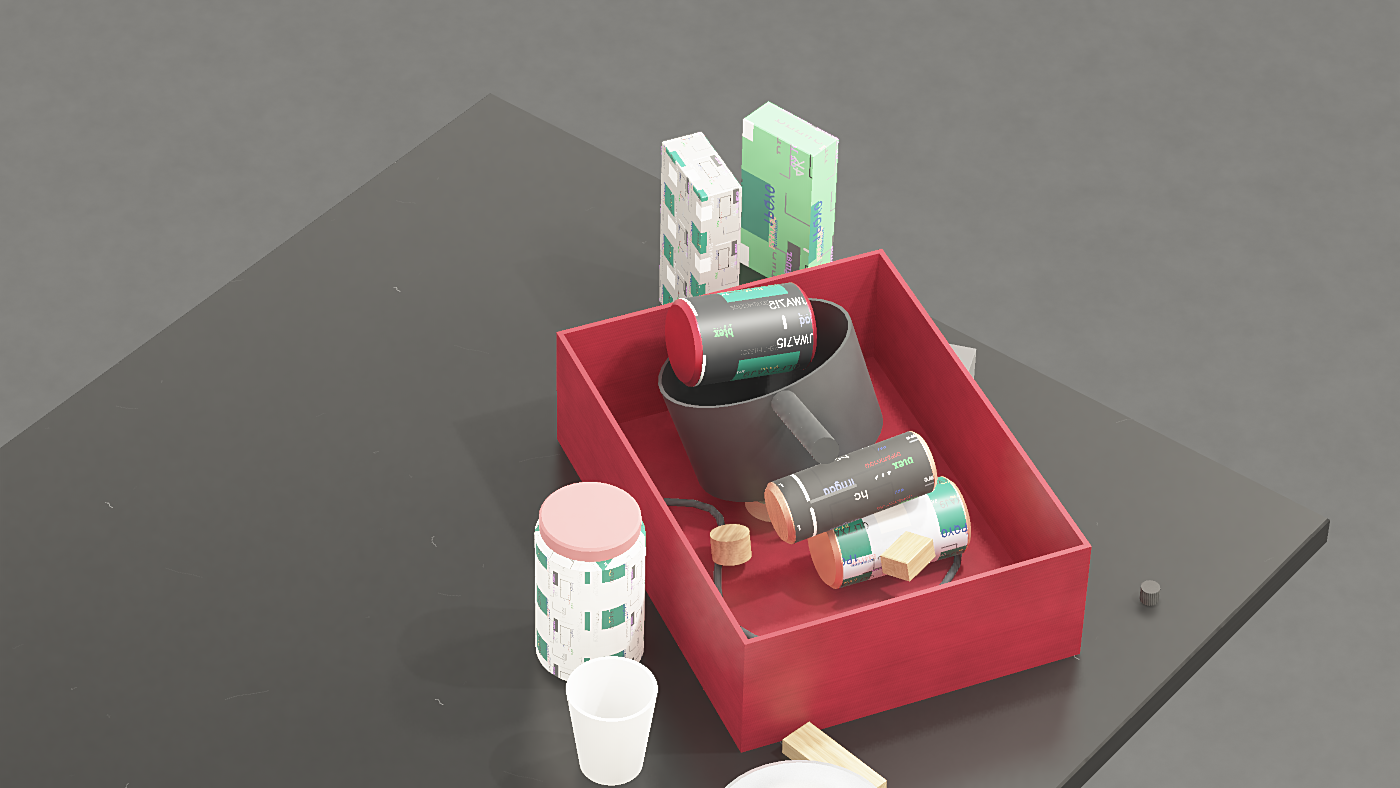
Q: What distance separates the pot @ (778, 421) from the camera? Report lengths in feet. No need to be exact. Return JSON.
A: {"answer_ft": 12}
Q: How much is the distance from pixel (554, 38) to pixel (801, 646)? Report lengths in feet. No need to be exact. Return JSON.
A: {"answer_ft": 8}
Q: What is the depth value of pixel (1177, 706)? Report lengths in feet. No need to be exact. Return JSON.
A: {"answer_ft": 16}
